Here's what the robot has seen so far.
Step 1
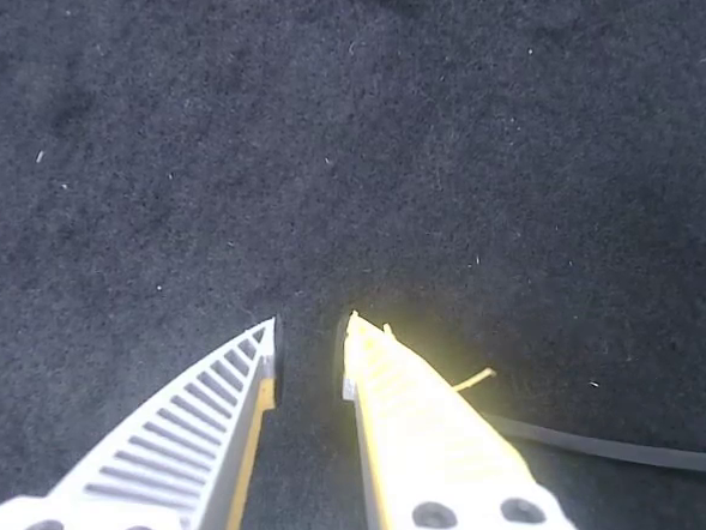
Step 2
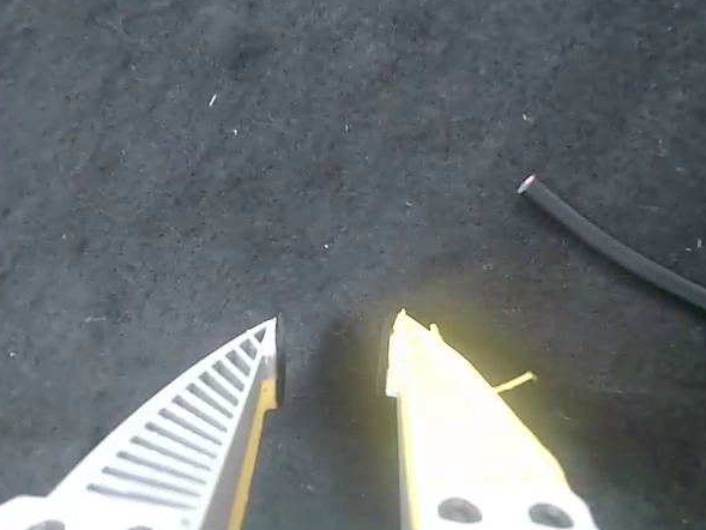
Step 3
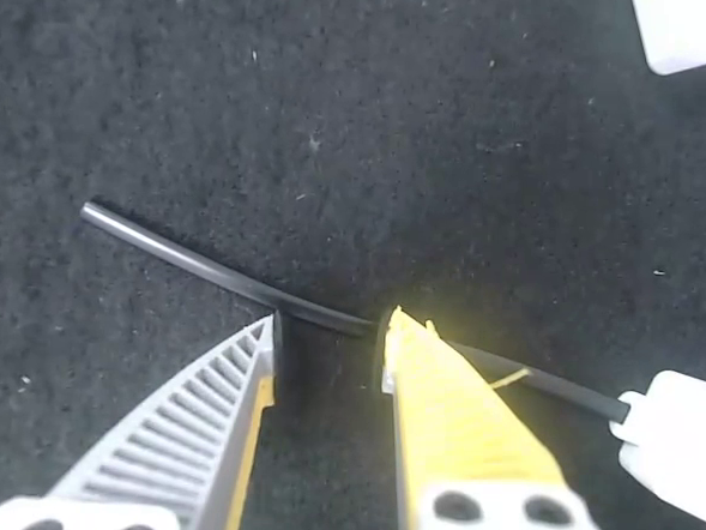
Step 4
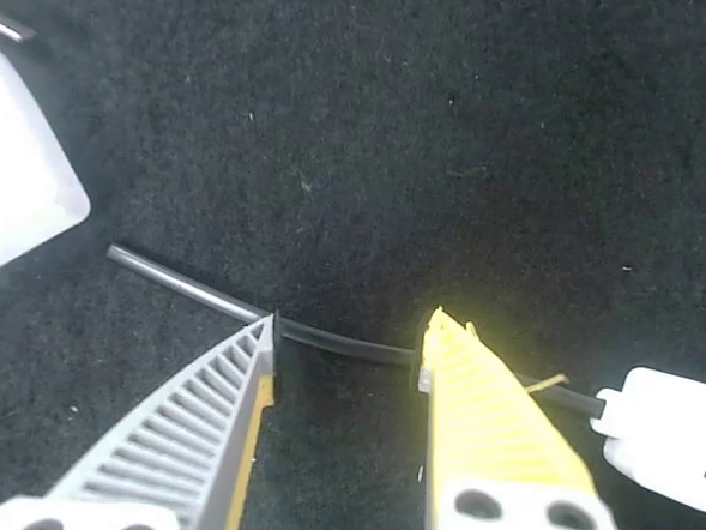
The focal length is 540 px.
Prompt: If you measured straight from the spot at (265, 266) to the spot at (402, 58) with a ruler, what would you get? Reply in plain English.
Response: They're about 7 centimeters apart.

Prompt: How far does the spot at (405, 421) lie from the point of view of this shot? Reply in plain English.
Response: It's 15 centimeters away.

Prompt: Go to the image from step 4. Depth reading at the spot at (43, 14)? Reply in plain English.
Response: It's about 14 centimeters away.

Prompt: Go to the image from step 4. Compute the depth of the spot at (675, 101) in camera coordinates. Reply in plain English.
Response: Maybe 16 centimeters.

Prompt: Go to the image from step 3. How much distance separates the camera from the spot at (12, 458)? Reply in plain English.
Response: It's about 12 centimeters away.

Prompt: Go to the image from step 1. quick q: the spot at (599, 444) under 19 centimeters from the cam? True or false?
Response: True.

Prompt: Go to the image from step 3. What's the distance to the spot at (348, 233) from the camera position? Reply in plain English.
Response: Close to 13 centimeters.

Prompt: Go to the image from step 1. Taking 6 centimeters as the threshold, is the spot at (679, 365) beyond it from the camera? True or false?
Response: True.

